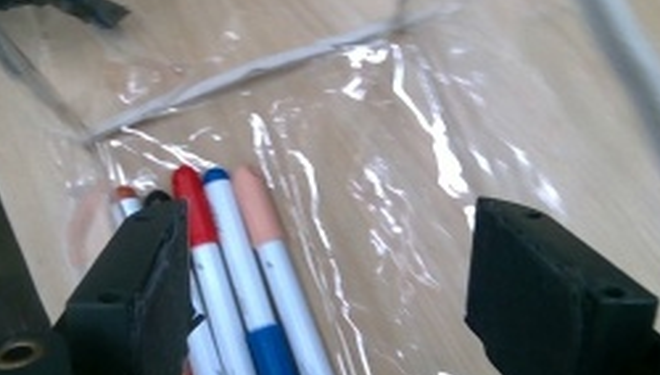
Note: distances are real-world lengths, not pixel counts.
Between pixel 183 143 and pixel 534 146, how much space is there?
0.196 meters

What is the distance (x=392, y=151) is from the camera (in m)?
0.324

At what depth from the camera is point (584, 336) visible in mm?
75

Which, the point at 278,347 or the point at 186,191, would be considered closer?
the point at 278,347

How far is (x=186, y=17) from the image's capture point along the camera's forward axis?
0.350 m

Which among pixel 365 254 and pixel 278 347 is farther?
pixel 365 254

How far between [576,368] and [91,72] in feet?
1.073

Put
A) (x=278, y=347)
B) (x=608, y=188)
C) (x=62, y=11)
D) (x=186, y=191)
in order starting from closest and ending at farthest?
(x=278, y=347) → (x=186, y=191) → (x=608, y=188) → (x=62, y=11)

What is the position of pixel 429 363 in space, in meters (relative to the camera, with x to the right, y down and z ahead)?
(0.049, 0.088, 0.291)

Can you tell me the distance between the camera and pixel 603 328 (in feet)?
0.240

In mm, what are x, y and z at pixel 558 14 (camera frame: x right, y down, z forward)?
(134, -102, 353)

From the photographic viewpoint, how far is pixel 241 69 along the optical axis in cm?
33.0

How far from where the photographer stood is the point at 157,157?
0.319 meters

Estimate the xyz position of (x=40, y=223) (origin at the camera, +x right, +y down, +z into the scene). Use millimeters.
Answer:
(-161, 20, 306)

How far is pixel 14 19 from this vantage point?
34.5 centimetres

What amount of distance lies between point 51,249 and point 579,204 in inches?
11.30

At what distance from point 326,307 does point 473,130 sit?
129 mm

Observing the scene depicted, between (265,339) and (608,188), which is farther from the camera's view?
(608,188)

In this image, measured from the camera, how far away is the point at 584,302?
0.075 m

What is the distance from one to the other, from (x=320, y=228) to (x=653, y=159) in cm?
18.5

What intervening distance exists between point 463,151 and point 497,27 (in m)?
0.082

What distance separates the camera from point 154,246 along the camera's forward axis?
84 millimetres

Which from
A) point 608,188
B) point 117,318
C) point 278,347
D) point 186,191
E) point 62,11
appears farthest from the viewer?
point 62,11
